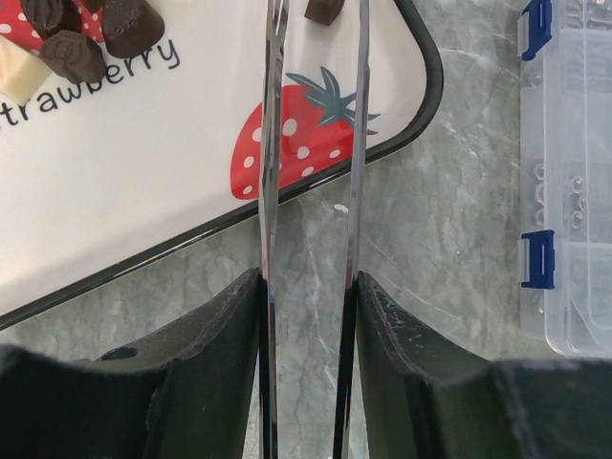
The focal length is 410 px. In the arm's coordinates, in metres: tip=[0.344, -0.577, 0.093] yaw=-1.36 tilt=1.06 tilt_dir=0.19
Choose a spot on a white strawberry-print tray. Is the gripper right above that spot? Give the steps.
White strawberry-print tray: pixel (78, 181)
Where the gripper would land: (309, 288)
Error right in the picture ≈ -0.121 m
Error up in the picture ≈ 0.052 m
Picture right, in the arm's axes = (cos(yaw), sin(yaw)) = (cos(-1.36), sin(-1.36)) = (0.209, -0.978)
Picture up, in the arm's axes = (-sin(yaw), cos(yaw)) = (0.978, 0.209)
Move = error right · picture right + error up · picture up = -0.121 · (0.209, -0.978) + 0.052 · (0.978, 0.209) = (0.026, 0.129) m
New position = tip + move = (0.344, -0.577) + (0.026, 0.129) = (0.370, -0.448) m
Distance to move = √(0.026² + 0.129²) = 0.132 m
Lined up (within 0.02 m)? 0.132 ≥ 0.02, so no
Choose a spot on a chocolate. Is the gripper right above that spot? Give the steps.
Chocolate: pixel (132, 19)
Where the gripper would land: (309, 288)
Error right in the picture ≈ -0.093 m
Error up in the picture ≈ 0.133 m
Picture right, in the arm's axes = (cos(yaw), sin(yaw)) = (cos(-1.36), sin(-1.36)) = (0.209, -0.978)
Picture up, in the arm's axes = (-sin(yaw), cos(yaw)) = (0.978, 0.209)
Move = error right · picture right + error up · picture up = -0.093 · (0.209, -0.978) + 0.133 · (0.978, 0.209) = (0.111, 0.119) m
New position = tip + move = (0.344, -0.577) + (0.111, 0.119) = (0.455, -0.458) m
Distance to move = √(0.111² + 0.119²) = 0.163 m
Lined up (within 0.02 m)? 0.163 ≥ 0.02, so no
